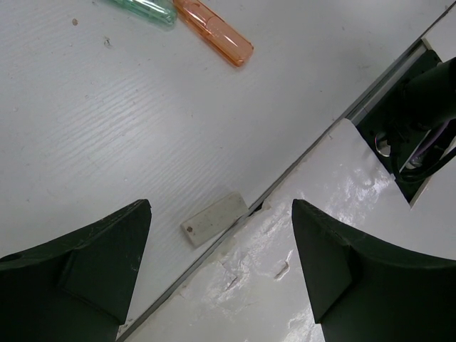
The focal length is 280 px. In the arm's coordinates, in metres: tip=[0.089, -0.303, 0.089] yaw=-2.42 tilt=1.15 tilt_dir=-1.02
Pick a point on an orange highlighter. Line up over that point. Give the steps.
Orange highlighter: pixel (235, 48)
Going straight down, the gripper lands at: (186, 216)
Offset right in the picture ≈ 0.038 m
Offset up in the picture ≈ 0.153 m
Picture right, in the arm's axes = (cos(yaw), sin(yaw)) = (cos(-2.42), sin(-2.42)) = (-0.751, -0.661)
Picture up, in the arm's axes = (-sin(yaw), cos(yaw)) = (0.661, -0.751)
Move = offset right × picture right + offset up × picture up = 0.038 × (-0.751, -0.661) + 0.153 × (0.661, -0.751) = (0.073, -0.140) m
New position = tip + move = (0.089, -0.303) + (0.073, -0.140) = (0.162, -0.443) m
Length of the move = √(0.073² + (-0.140)²) = 0.158 m
Lined up to begin with (within 0.02 m)? 0.158 ≥ 0.02, so no
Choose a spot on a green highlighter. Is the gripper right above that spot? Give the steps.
Green highlighter: pixel (162, 11)
Going straight down, the gripper lands at: (186, 216)
Offset right in the picture ≈ -0.030 m
Offset up in the picture ≈ 0.173 m
Picture right, in the arm's axes = (cos(yaw), sin(yaw)) = (cos(-2.42), sin(-2.42)) = (-0.751, -0.661)
Picture up, in the arm's axes = (-sin(yaw), cos(yaw)) = (0.661, -0.751)
Move = offset right × picture right + offset up × picture up = -0.030 × (-0.751, -0.661) + 0.173 × (0.661, -0.751) = (0.137, -0.110) m
New position = tip + move = (0.089, -0.303) + (0.137, -0.110) = (0.226, -0.413) m
Length of the move = √(0.137² + (-0.110)²) = 0.176 m
Lined up (within 0.02 m)? 0.176 ≥ 0.02, so no
